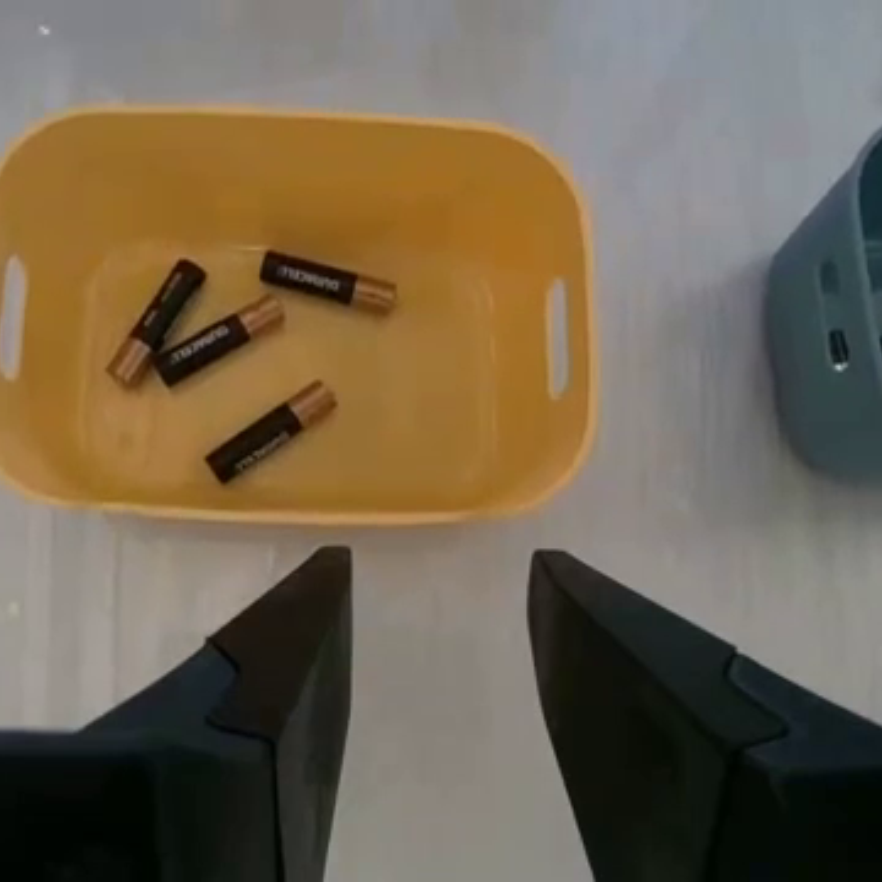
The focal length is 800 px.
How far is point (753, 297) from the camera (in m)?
0.269
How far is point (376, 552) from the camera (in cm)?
24.5
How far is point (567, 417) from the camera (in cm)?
20.5
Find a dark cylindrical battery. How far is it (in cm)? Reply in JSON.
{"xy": [302, 412], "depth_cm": 24.0}
